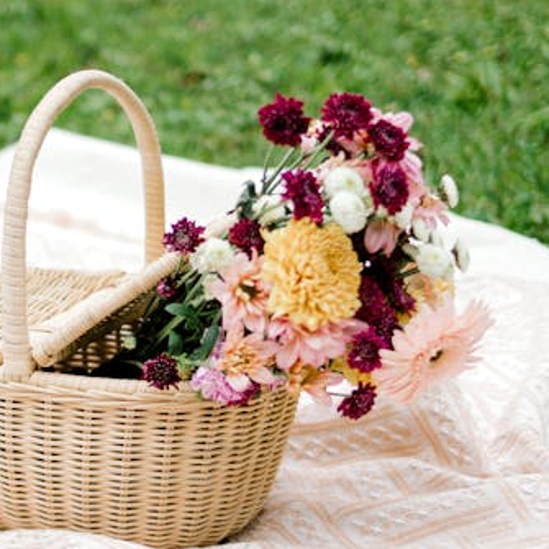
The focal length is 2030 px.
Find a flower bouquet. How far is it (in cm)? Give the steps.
Location: (318, 271)
Endpoints: (154, 385), (449, 179)
Size in pixels = √((449 − 154)² + (385 − 179)²) = 360 px
Actual size ≈ 30.2 cm
Distance from the camera = focal length × actual size ÷ size in pixels = 2030 × 30.2 ÷ 360 = 170.3 cm
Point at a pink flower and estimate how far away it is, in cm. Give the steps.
Location: (430, 349)
Endpoints: (379, 390), (485, 308)
Size in pixels = √((485 − 379)² + (390 − 308)²) = 134 px
Actual size ≈ 11.2 cm
Distance from the camera = focal length × actual size ÷ size in pixels = 2030 × 11.2 ÷ 134 = 169.7 cm
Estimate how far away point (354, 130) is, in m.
1.703
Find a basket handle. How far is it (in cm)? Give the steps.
Location: (22, 194)
Endpoints: (2, 371), (120, 82)
Size in pixels = √((120 − 2)² + (371 − 82)²) = 312 px
Actual size ≈ 27.1 cm
Distance from the camera = focal length × actual size ÷ size in pixels = 2030 × 27.1 ÷ 312 = 176.3 cm
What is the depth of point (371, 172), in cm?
169.9
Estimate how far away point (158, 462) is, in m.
1.789
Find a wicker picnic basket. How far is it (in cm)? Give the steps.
Location: (58, 392)
Endpoints: (12, 166), (186, 546)
Size in pixels = √((186 − 12)² + (546 − 166)²) = 418 px
Actual size ≈ 37.3 cm
Distance from the camera = focal length × actual size ÷ size in pixels = 2030 × 37.3 ÷ 418 = 181.1 cm
